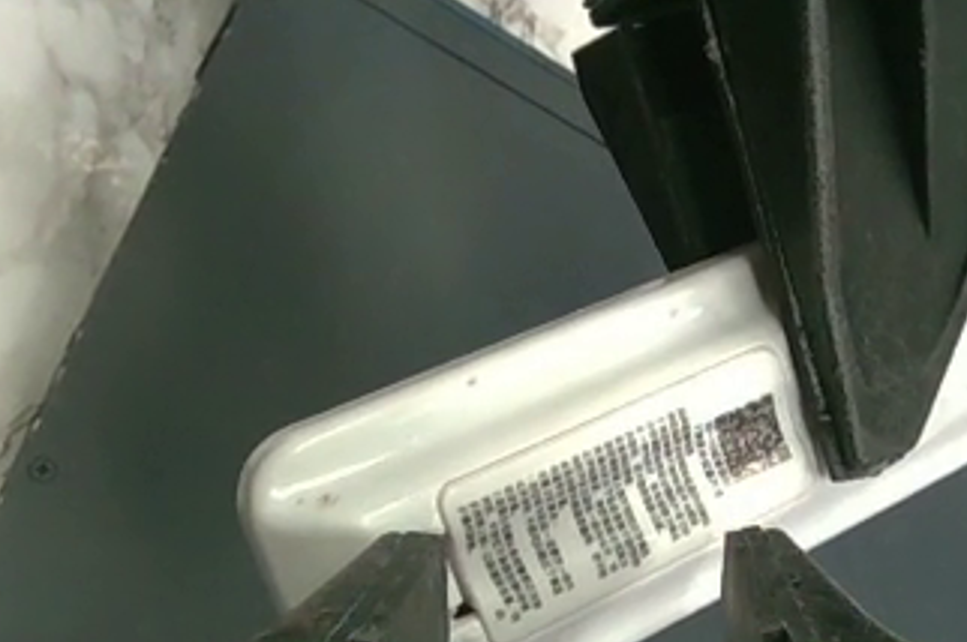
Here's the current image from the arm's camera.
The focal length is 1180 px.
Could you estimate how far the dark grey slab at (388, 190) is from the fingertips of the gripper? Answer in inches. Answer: 8.7
